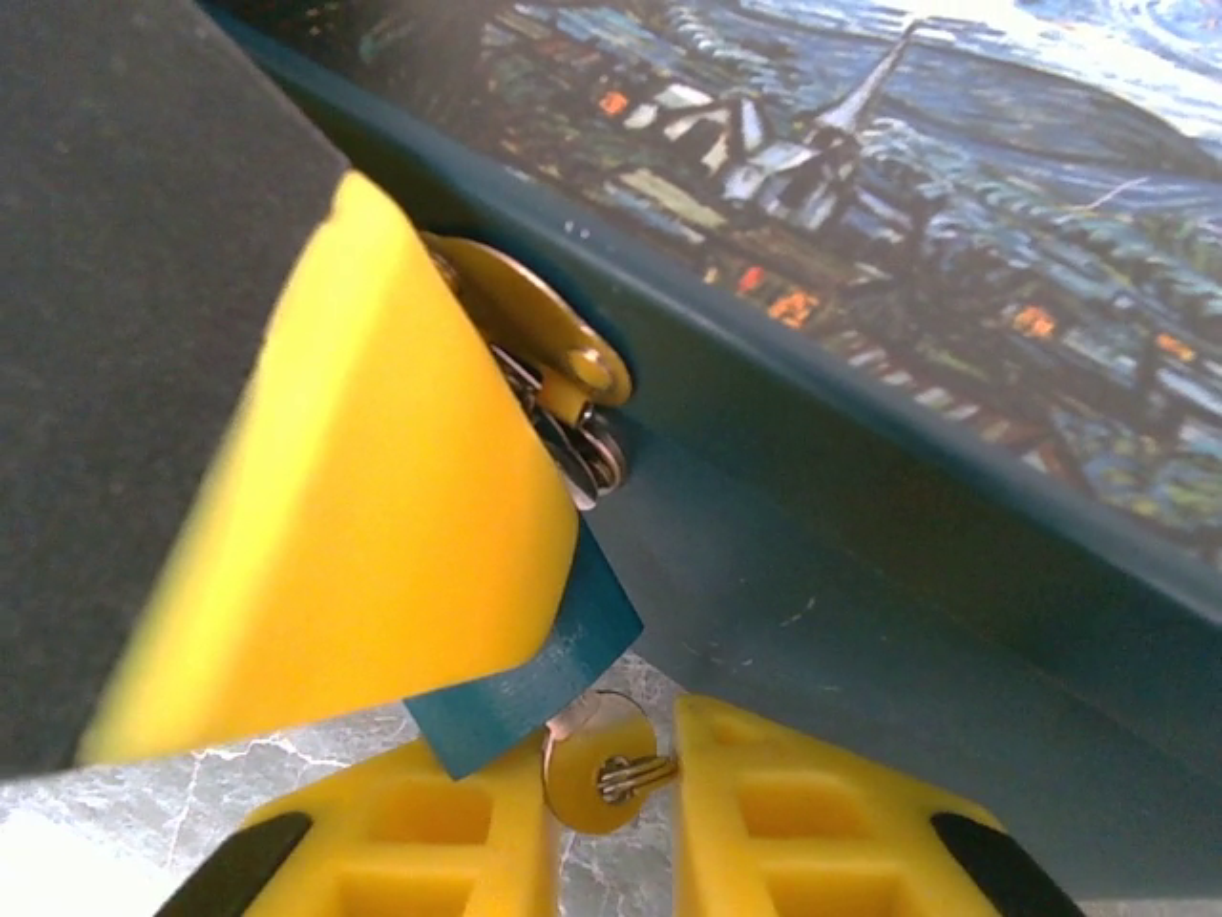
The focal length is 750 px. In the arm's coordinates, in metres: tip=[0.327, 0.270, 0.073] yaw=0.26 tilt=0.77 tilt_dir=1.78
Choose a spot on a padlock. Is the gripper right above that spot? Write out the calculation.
Padlock: pixel (608, 772)
Where the gripper would land: (621, 733)
Offset right in the picture ≈ -0.003 m
Offset up in the picture ≈ -0.003 m
Picture right, in the arm's axes = (cos(yaw), sin(yaw)) = (cos(0.26), sin(0.26)) = (0.966, 0.257)
Picture up, in the arm's axes = (-sin(yaw), cos(yaw)) = (-0.257, 0.966)
Move = offset right × picture right + offset up × picture up = -0.003 × (0.966, 0.257) + (-0.003) × (-0.257, 0.966) = (-0.002, -0.004) m
Target = tip + move = (0.327, 0.270) + (-0.002, -0.004) = (0.325, 0.266) m
Length of the move = √((-0.002)² + (-0.004)²) = 0.004 m
Lined up (within 0.02 m)? 0.004 < 0.02, so yes
